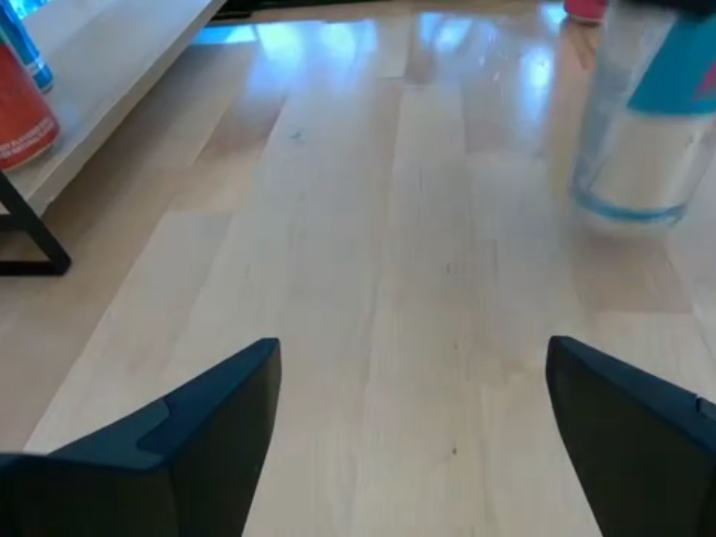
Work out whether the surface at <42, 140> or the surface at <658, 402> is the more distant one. the surface at <42, 140>
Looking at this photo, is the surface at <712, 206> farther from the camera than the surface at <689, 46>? yes
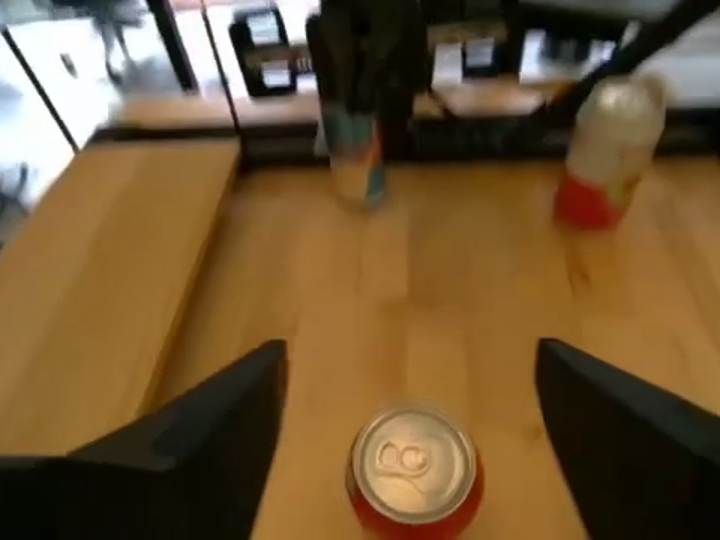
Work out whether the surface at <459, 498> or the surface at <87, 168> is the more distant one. the surface at <87, 168>
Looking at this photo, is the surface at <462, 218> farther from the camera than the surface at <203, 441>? yes
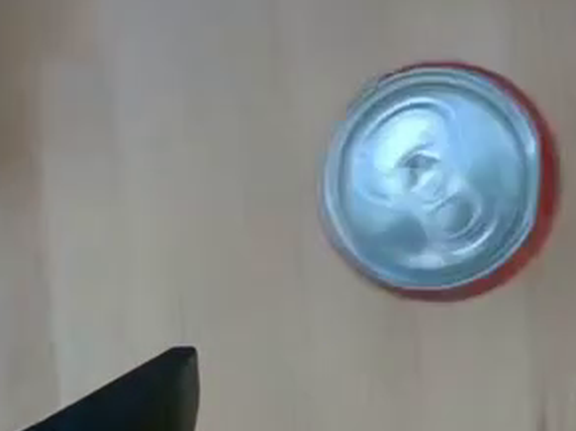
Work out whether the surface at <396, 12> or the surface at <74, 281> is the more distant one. the surface at <74, 281>
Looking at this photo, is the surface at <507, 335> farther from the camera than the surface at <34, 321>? no
